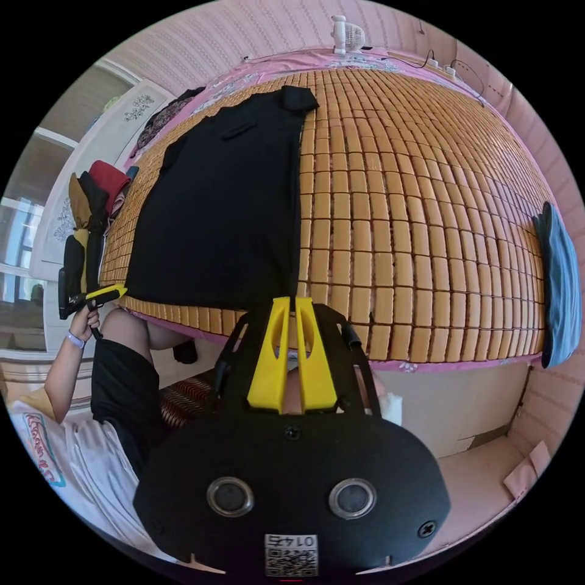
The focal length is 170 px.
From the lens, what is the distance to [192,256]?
0.748ft

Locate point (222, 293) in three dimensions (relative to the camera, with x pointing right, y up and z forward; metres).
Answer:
(-0.095, 0.006, 0.215)

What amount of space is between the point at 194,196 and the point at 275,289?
0.23 meters

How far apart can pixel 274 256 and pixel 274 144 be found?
18.9 centimetres

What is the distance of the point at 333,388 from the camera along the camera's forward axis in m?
0.06

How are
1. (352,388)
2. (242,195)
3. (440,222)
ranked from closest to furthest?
(352,388), (440,222), (242,195)

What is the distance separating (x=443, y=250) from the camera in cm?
14.5

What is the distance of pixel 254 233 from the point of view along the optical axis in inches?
8.02

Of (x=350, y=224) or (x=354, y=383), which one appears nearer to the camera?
(x=354, y=383)

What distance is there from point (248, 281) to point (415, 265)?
194mm

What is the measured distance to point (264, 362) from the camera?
72mm

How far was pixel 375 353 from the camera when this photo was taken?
0.16 m

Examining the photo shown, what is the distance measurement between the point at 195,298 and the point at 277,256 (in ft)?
0.45

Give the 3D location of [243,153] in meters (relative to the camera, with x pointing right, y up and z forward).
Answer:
(-0.082, 0.235, 0.213)

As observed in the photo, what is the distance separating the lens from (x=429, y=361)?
14.2cm

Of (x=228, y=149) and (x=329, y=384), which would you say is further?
(x=228, y=149)

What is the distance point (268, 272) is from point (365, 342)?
5.22 inches

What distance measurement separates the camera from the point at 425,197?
15.3 cm

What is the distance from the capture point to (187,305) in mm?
237

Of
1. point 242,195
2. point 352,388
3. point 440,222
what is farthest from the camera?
point 242,195

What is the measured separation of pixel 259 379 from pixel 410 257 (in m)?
0.18

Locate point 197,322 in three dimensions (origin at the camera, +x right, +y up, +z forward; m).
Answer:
(-0.145, -0.036, 0.234)

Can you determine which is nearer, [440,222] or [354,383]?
[354,383]
